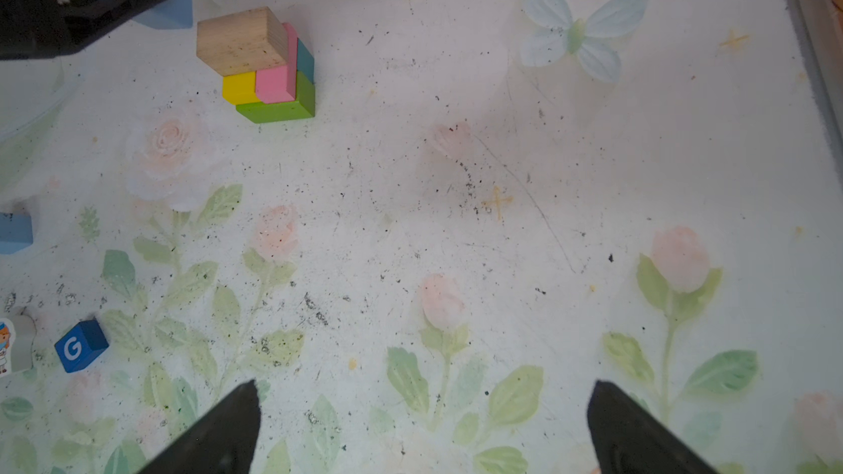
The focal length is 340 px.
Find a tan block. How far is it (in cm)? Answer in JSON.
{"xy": [241, 41], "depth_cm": 25.4}
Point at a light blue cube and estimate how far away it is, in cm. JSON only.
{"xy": [170, 16], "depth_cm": 19.5}
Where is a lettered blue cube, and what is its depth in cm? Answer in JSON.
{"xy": [80, 347], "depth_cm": 30.0}
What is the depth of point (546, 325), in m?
0.263
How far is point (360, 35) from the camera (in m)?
0.328
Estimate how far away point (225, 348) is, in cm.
29.6
